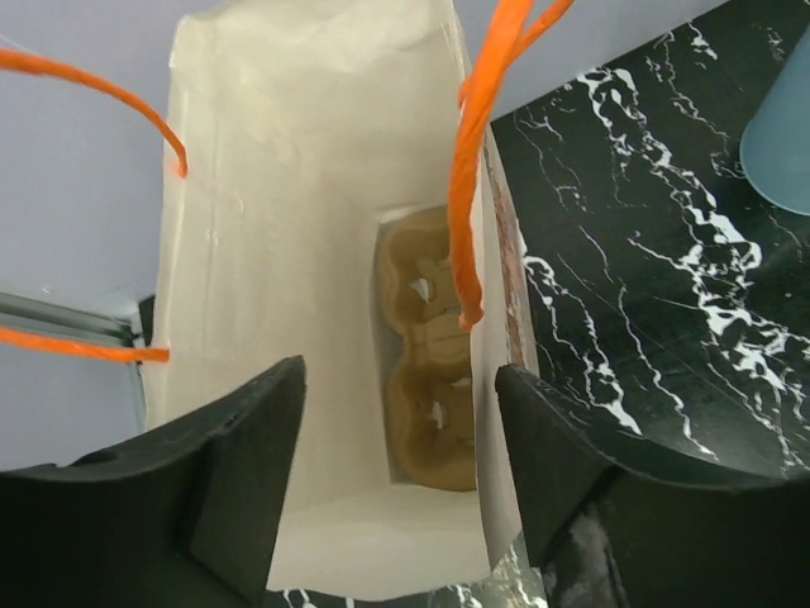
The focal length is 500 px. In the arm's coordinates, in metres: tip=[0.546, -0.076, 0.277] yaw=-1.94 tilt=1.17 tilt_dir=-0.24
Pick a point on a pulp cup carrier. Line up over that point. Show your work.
Pulp cup carrier: at (429, 367)
Where the gripper would land: (499, 423)
Gap right in the image ≈ -0.046 m
Gap up in the image ≈ 0.039 m
Image right, in the arm's axes = (cos(yaw), sin(yaw)) = (cos(-1.94), sin(-1.94)) = (-0.361, -0.933)
Image up, in the arm's axes = (-sin(yaw), cos(yaw)) = (0.933, -0.361)
Move = gap right × image right + gap up × image up = -0.046 × (-0.361, -0.933) + 0.039 × (0.933, -0.361) = (0.053, 0.029) m
New position = tip + move = (0.546, -0.076) + (0.053, 0.029) = (0.599, -0.047) m
Distance to move = √(0.053² + 0.029²) = 0.060 m
Already lined up (within 0.02 m)? 0.060 ≥ 0.02, so no
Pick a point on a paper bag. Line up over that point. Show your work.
Paper bag: at (292, 253)
Where the gripper would land: (499, 423)
Gap right in the image ≈ -0.091 m
Gap up in the image ≈ 0.084 m
Image right, in the arm's axes = (cos(yaw), sin(yaw)) = (cos(-1.94), sin(-1.94)) = (-0.361, -0.933)
Image up, in the arm's axes = (-sin(yaw), cos(yaw)) = (0.933, -0.361)
Move = gap right × image right + gap up × image up = -0.091 × (-0.361, -0.933) + 0.084 × (0.933, -0.361) = (0.111, 0.055) m
New position = tip + move = (0.546, -0.076) + (0.111, 0.055) = (0.657, -0.021) m
Distance to move = √(0.111² + 0.055²) = 0.124 m
Already lined up (within 0.02 m)? 0.124 ≥ 0.02, so no
